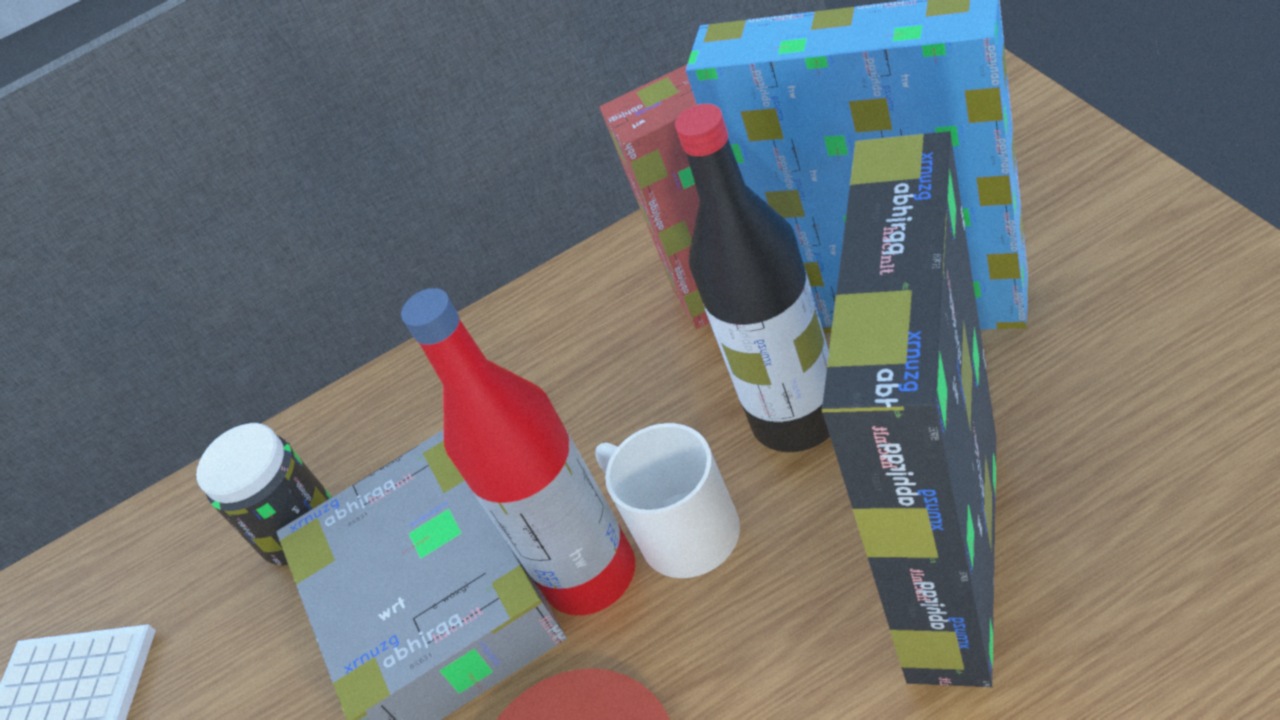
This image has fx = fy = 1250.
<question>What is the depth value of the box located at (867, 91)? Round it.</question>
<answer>0.84 m</answer>
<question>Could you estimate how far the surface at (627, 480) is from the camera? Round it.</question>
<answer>0.93 m</answer>
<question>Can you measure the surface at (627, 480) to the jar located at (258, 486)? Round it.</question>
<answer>0.29 m</answer>
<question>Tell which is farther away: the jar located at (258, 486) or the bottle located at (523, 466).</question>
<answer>The jar</answer>
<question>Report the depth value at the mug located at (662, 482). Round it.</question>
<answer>0.96 m</answer>
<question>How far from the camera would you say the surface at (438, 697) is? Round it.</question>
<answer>0.89 m</answer>
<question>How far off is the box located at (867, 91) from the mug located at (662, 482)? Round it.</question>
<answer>0.33 m</answer>
